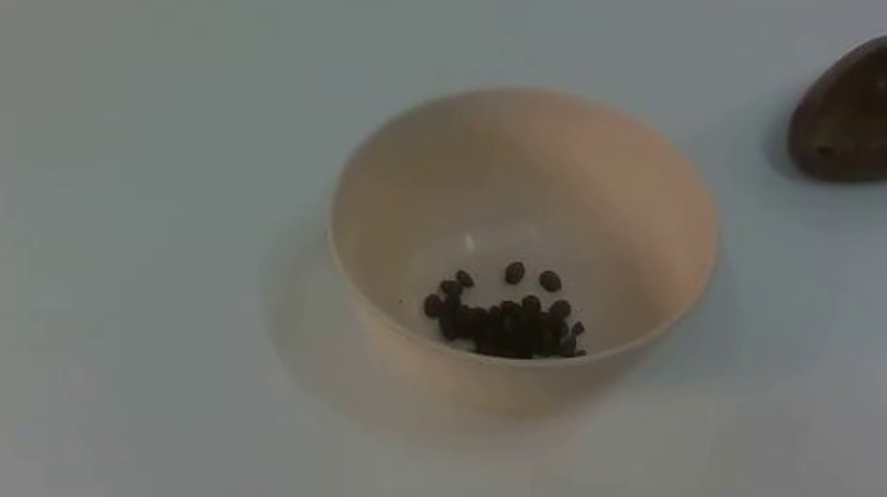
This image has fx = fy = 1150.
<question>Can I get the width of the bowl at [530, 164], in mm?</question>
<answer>It's about 145mm across.</answer>
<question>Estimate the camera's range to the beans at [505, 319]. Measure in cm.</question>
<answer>49.0cm or so.</answer>
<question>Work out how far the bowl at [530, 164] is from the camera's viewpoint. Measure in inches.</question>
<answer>Looks like 19.8in.</answer>
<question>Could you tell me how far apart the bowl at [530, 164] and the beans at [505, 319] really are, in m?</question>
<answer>Just about 0.069m.</answer>
